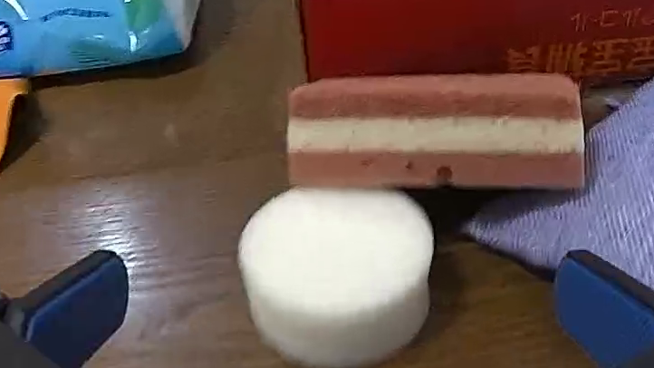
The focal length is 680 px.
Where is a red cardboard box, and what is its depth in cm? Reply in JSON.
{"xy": [493, 21], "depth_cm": 28.1}
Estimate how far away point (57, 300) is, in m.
0.109
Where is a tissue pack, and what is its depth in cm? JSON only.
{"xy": [85, 3], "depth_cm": 34.0}
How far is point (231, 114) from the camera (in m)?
0.323
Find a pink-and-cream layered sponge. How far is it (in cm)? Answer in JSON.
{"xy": [434, 134], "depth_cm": 21.9}
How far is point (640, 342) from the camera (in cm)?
10.4
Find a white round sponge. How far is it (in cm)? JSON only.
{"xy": [339, 279], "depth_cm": 19.3}
